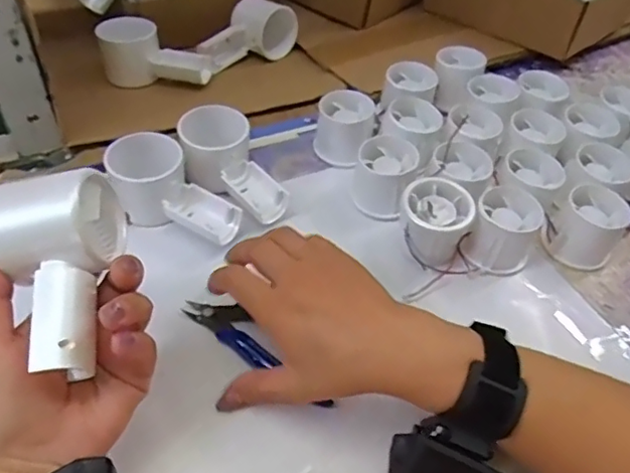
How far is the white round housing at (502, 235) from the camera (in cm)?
45.8
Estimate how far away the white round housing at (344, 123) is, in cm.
52.8
